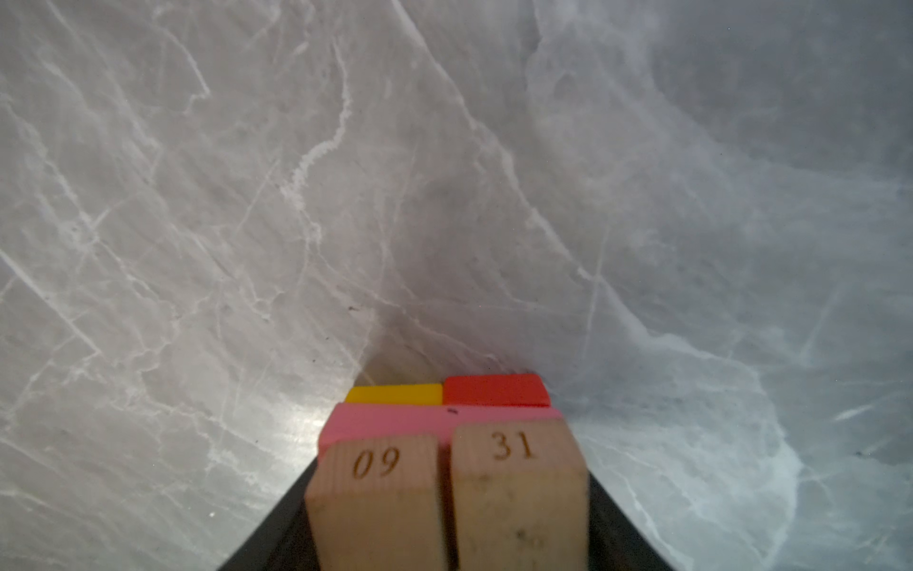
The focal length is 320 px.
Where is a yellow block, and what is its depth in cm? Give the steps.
Pixel: (395, 394)
Opposite edges: (347, 394), (442, 394)
Size in pixels = 442 - 347 = 95 px
Actual size ~ 2.8 cm
Distance = focal length * actual size / size in pixels = 320 * 2.8 / 95 = 9.4 cm
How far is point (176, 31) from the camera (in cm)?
8.5
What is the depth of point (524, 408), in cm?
8.7
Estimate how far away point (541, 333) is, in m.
0.10
